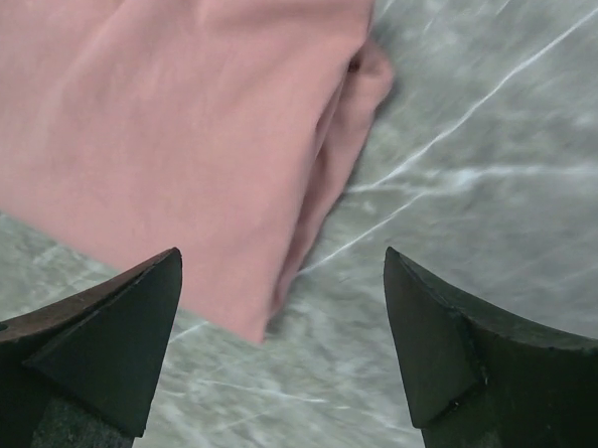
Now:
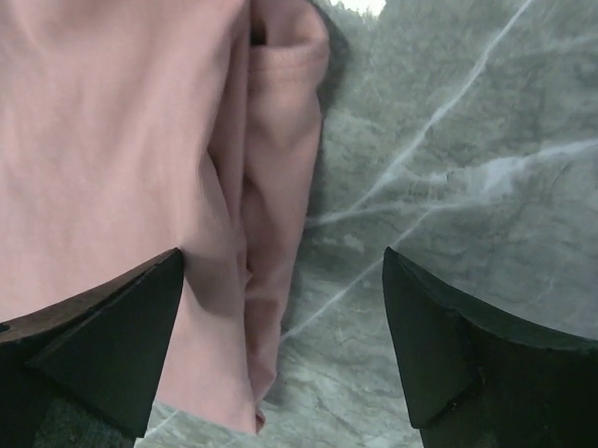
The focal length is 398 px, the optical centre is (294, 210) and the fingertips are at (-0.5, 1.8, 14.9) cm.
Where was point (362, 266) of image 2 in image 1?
[371, 225]
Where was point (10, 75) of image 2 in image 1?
[173, 41]
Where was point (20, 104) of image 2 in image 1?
[170, 61]
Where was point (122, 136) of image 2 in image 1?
[241, 101]
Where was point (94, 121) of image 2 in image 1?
[223, 86]
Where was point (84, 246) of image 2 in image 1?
[180, 169]
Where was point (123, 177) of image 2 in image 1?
[233, 129]
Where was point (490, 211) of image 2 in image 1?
[456, 200]
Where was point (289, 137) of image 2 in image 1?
[353, 129]
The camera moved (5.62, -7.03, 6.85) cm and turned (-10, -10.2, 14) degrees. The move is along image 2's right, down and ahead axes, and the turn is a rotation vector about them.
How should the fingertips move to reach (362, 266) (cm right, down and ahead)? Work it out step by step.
In image 1: (371, 225)
Lens distortion: small
Corrected for the turn = (371, 225) rotated by (10, 10.2, -14) degrees = (442, 125)
Shift in y = 125 - 266 = -141 px
Pixels from centre = 125 - 210 = -85 px
Depth = (focal length * move down - pixels from centre * move ahead) / shift = (398 * (-7.03) - (-85) * 6.85) / (-141) = (-2797.94 - (-582.25)) / (-141) = -2215.69 / (-141) = 15.7 cm
Right of the camera = (x - centre x) * depth / focal length = (362 - 294) * 15.7 / 398 = 2.7 cm
Down from the camera = (y - centre y) * depth / focal length = (266 - 210) * 15.7 / 398 = 2.2 cm
From the fingertips = (right, down, depth) - fingertips = (2.7, 2.2, 15.7) - (-0.5, 1.8, 14.9) = (3.2, 0.4, 0.8) cm
Would closing now pinch that exact spot? maybe
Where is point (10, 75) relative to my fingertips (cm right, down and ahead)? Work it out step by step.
In image 1: (173, 41)
Lens distortion: small
Corrected for the turn = (173, 41) rotated by (10, 10.2, -14) degrees = (193, -9)
Shift in x = 193 - 10 = 183 px
Pixels from centre = 193 - 294 = -101 px
Depth = (focal length * move right - pixels from centre * move ahead) / shift = (398 * 5.62 - (-101) * 6.85) / 183 = (2236.76 - (-691.85)) / 183 = 2928.61 / 183 = 16.0 cm
Right of the camera ~ -11.6 cm
Down from the camera ~ -5.5 cm
From the fingertips = (right, down, depth) - fingertips = (-11.6, -5.5, 16.0) - (-0.5, 1.8, 14.9) = (-11.1, -7.3, 1.1) cm
Would closing now pinch that exact spot? no
